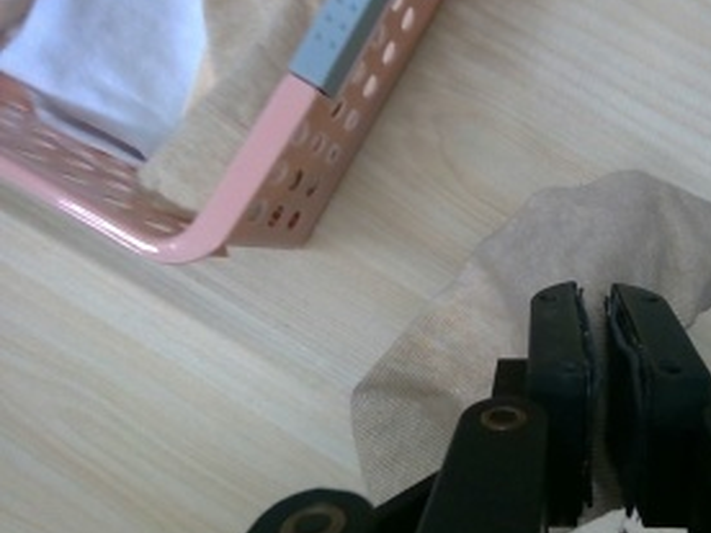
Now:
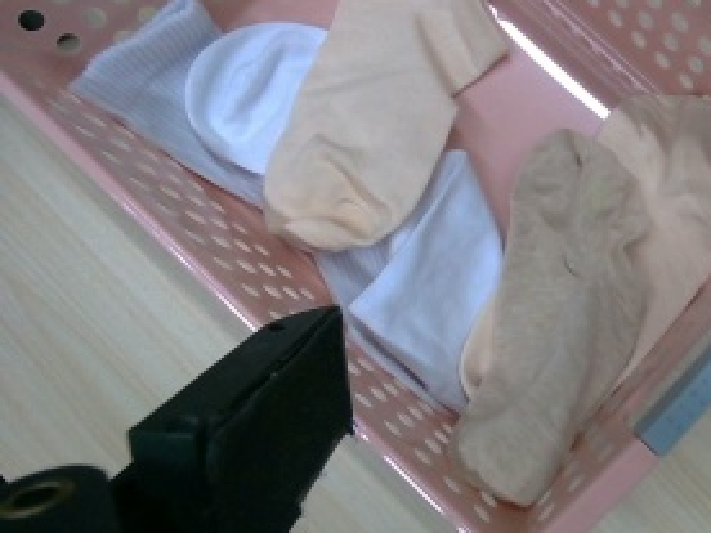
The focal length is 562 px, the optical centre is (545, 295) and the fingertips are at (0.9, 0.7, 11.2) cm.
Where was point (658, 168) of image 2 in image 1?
out of view
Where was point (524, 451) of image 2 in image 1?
[204, 156]
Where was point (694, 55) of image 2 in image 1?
out of view
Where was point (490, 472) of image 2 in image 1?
[174, 187]
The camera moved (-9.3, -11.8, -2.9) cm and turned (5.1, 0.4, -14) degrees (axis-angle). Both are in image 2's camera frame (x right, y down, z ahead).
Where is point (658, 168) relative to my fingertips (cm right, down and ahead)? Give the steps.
Match in image 1: out of view, so can't triangulate
Estimated depth ≈ 27.7 cm
Right of the camera = (x - centre x) * depth / focal length = (658 - 545) * 27.7 / 562 = 5.6 cm
Down from the camera = (y - centre y) * depth / focal length = (168 - 295) * 27.7 / 562 = -6.3 cm
From the fingertips = (right, down, depth) - fingertips = (5.6, -6.3, 27.7) - (0.9, 0.7, 11.2) = (4.7, -7.0, 16.5) cm
Between the fingers? no
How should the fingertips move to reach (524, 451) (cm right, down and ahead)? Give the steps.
Match in image 1: (204, 156)
Lens distortion: small
With the camera's turn undone = (204, 156) rotated by (-5.1, -0.4, 14) degrees = (244, 131)
Disparity in y = 131 - 451 = -320 px
Pixels from centre = 131 - 295 = -164 px
Depth = (focal length * move down - pixels from centre * move ahead) / disparity = (562 * (-11.8) - (-164) * (-2.9)) / (-320) = (-6631.6 - 475.6) / (-320) = -7107.2 / (-320) = 22.2 cm
Right of the camera = (x - centre x) * depth / focal length = (524 - 545) * 22.2 / 562 = -0.8 cm
Down from the camera = (y - centre y) * depth / focal length = (451 - 295) * 22.2 / 562 = 6.2 cm
From the fingertips = (right, down, depth) - fingertips = (-0.8, 6.2, 22.2) - (0.9, 0.7, 11.2) = (-1.7, 5.5, 11.0) cm
Between the fingers? no
